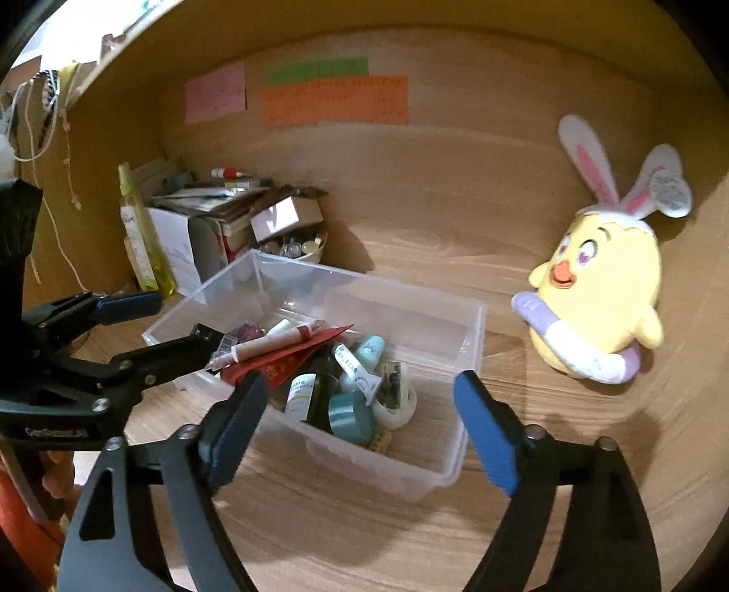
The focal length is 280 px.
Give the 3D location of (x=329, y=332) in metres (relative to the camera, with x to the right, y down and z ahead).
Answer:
(-0.029, 0.029, 0.270)

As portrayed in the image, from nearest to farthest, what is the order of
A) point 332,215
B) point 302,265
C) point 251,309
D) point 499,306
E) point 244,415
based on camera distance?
point 244,415 → point 302,265 → point 251,309 → point 499,306 → point 332,215

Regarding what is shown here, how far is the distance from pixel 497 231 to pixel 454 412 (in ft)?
0.745

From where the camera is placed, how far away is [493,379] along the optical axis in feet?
0.823

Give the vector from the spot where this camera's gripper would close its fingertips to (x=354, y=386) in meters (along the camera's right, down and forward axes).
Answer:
(-0.005, 0.029, 0.083)

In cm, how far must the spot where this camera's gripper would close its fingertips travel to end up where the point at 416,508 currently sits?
12.2

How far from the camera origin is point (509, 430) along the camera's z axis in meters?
0.070

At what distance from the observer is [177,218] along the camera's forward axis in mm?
280

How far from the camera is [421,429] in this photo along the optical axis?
0.213 meters

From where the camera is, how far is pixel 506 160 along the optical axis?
26.3 centimetres

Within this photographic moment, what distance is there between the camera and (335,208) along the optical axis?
0.378 metres

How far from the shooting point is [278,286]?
31.5 centimetres

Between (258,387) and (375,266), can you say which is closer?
(258,387)

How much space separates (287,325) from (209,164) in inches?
13.37

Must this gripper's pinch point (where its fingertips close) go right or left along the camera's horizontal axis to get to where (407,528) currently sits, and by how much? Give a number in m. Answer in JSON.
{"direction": "right", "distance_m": 0.032}

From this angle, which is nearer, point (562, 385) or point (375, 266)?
point (562, 385)

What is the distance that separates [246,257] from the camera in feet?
0.966

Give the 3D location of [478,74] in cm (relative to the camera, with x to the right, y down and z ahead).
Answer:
(13.2, -25.2, 21.3)

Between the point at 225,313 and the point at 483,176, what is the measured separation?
331 millimetres

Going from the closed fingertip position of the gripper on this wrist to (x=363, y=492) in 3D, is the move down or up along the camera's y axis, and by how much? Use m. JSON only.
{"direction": "down", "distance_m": 0.102}

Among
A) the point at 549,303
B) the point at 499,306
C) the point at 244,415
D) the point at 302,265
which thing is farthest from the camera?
the point at 499,306

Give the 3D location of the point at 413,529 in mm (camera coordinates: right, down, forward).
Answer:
(37, 158, 145)

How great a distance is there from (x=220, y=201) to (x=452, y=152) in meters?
0.283

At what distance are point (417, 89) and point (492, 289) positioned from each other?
0.280 m

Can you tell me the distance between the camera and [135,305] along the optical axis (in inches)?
6.12

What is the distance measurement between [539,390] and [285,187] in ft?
1.260

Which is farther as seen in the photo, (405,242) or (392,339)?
(405,242)
